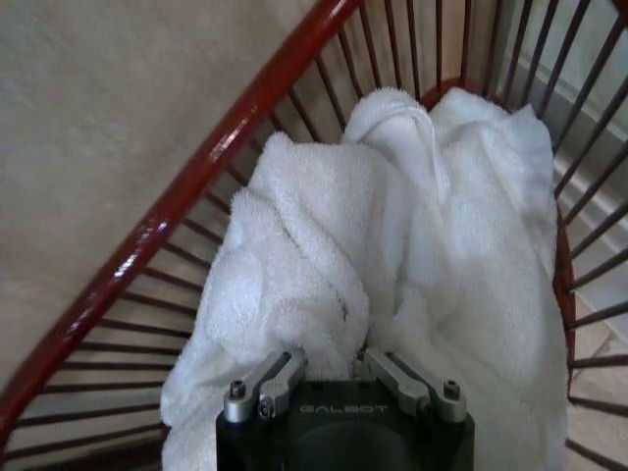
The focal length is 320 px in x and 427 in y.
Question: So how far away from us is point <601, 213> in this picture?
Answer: 31.3 cm

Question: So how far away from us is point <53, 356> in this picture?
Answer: 20.4 cm

